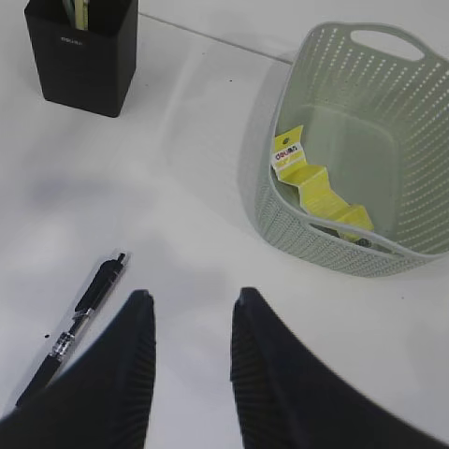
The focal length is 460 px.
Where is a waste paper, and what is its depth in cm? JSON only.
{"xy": [316, 183], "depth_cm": 42.3}
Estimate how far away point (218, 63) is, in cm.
49.5
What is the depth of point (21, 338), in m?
0.344
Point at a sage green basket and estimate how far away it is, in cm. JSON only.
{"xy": [446, 121], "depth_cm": 41.4}
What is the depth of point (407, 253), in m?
0.315
